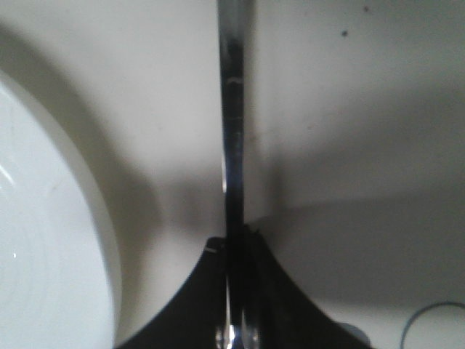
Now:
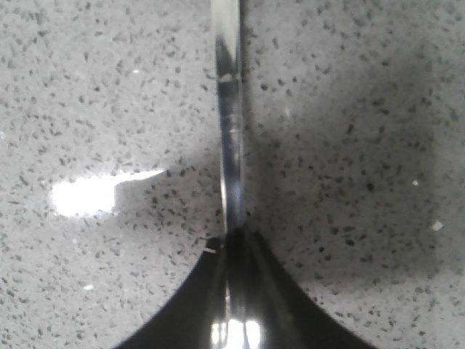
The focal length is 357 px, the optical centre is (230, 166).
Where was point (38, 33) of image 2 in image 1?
out of view
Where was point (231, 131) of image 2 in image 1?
moved
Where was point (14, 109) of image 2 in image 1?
out of view
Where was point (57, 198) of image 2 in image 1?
out of view
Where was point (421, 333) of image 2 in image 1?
out of view
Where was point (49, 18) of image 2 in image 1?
out of view
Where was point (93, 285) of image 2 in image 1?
out of view
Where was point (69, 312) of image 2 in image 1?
out of view
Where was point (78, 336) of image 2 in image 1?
out of view
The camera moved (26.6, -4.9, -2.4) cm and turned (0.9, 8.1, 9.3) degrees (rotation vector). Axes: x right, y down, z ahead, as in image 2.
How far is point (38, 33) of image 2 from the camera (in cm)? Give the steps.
In image 1: out of view, so can't triangulate
Depth ≈ 11.3 cm
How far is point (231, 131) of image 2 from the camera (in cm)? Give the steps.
In image 1: it moved, so can't triangulate
Depth ≈ 11.6 cm
